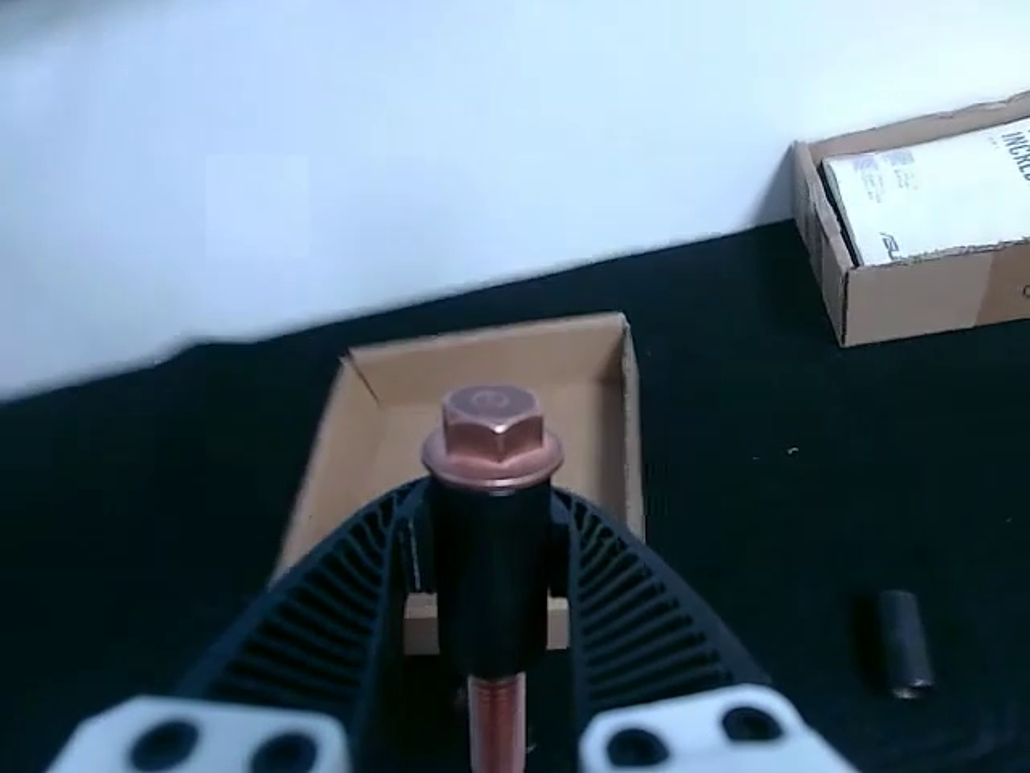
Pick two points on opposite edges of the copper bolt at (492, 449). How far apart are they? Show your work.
True size ≈ 1.7 cm
Edges: (492, 385), (492, 490)
Apparent size = 490 - 385 = 105 px
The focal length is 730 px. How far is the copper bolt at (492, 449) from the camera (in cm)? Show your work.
Depth = focal length * true size / apparent size = 730 * 1.7 / 105 = 11.8 cm
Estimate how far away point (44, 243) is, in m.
0.450
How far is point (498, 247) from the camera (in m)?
0.450
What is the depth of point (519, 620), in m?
0.122
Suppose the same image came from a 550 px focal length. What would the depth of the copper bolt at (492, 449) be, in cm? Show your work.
Depth = focal length * true size / apparent size = 550 * 1.7 / 105 = 8.9 cm
